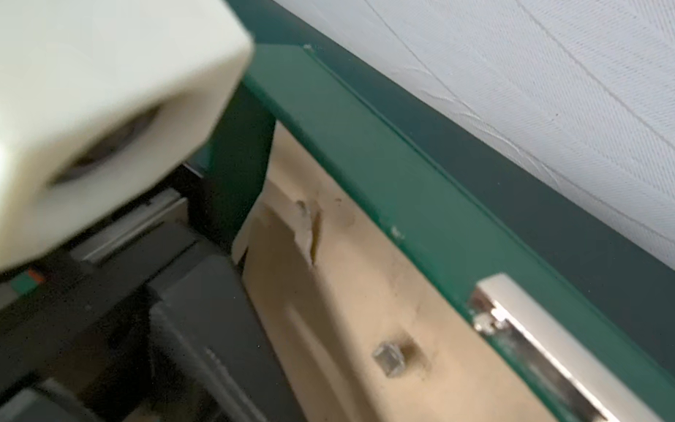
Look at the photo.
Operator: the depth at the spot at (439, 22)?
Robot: About 41.3 cm.
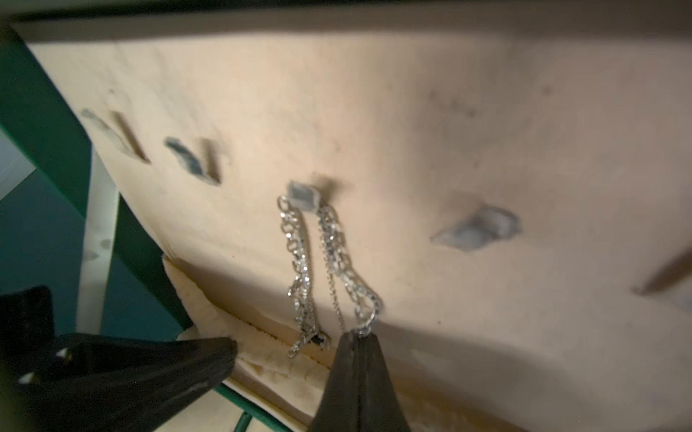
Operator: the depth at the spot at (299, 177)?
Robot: About 7.0 cm.
